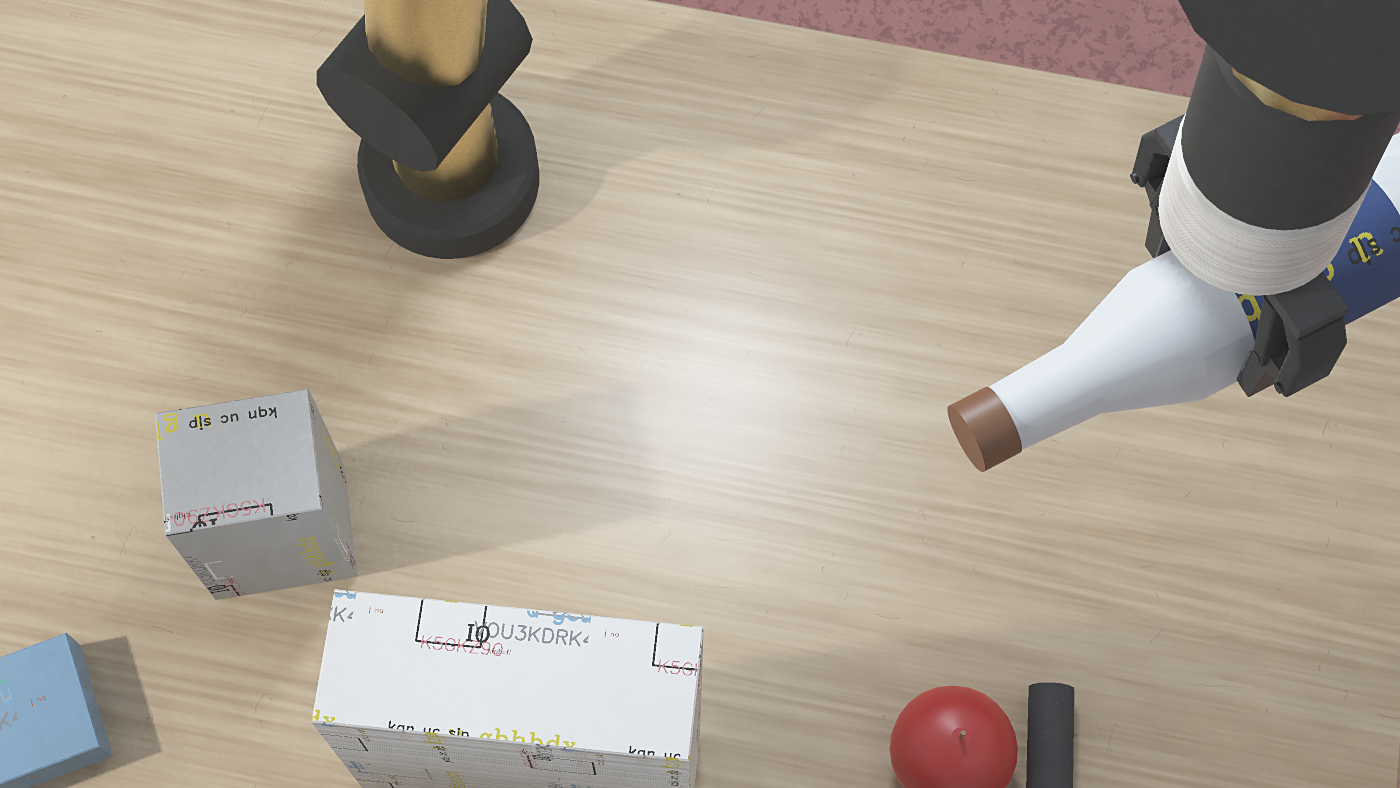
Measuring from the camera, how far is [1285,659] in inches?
44.83

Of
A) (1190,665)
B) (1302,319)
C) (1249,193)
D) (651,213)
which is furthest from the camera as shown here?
(651,213)

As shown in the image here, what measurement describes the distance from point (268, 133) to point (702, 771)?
0.472 m

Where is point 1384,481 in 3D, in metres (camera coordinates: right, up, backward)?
(0.393, -0.050, -1.177)

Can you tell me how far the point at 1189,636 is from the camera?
3.750ft

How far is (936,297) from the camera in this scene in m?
1.218

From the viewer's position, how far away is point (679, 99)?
1266mm

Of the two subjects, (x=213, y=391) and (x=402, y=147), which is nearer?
(x=402, y=147)

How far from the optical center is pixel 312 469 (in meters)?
1.047

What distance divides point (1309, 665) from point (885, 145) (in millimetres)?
395

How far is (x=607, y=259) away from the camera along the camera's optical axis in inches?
48.24

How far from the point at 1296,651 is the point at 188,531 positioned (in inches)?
23.76

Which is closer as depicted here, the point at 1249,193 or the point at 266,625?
the point at 1249,193

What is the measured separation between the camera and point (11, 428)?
1183mm

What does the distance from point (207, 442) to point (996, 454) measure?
440 mm

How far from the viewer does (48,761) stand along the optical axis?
3.562 ft

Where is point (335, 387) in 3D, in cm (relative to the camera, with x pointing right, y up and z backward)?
(-21.2, 0.4, -119.4)
